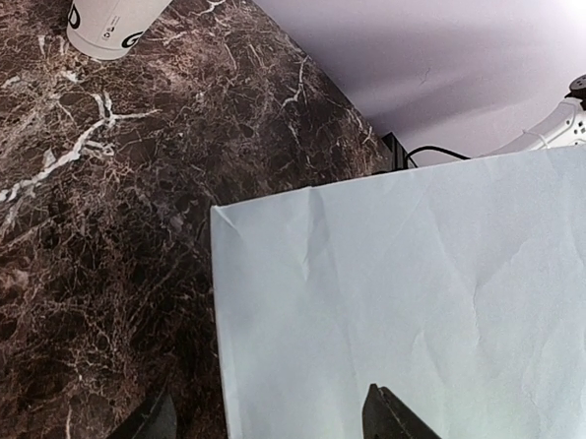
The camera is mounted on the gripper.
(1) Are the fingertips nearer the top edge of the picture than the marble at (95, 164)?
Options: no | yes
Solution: no
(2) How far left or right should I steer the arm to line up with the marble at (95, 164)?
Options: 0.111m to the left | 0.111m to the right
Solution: 0.111m to the left
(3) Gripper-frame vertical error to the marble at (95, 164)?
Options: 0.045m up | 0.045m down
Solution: 0.045m up
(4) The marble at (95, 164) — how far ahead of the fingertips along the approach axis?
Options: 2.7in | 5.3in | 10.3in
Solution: 5.3in
